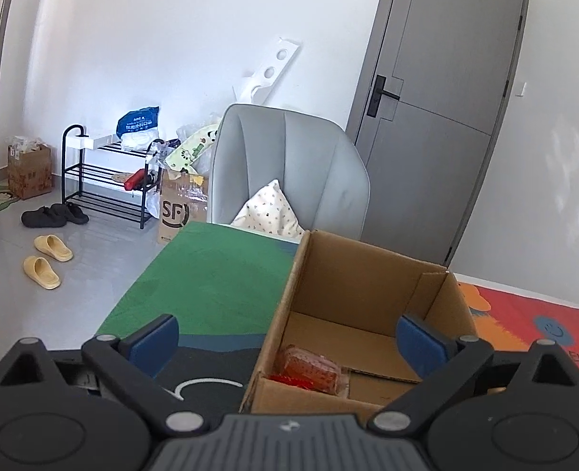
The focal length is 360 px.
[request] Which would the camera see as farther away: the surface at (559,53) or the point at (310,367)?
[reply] the surface at (559,53)
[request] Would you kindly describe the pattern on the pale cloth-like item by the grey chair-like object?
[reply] It is pale with a pattern of small dark marks scattered over it.
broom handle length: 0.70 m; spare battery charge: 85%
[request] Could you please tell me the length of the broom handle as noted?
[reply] 0.70 m
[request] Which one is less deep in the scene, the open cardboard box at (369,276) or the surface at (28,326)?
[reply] the open cardboard box at (369,276)
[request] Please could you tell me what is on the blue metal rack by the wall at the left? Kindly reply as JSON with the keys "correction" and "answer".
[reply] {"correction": "The rack is black, not blue.", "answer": "There are bags and a small red item on it."}
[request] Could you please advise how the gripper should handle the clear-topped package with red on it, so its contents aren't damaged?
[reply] Grip it gently, without squeezing.
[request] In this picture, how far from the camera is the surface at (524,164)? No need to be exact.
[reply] about 5 feet
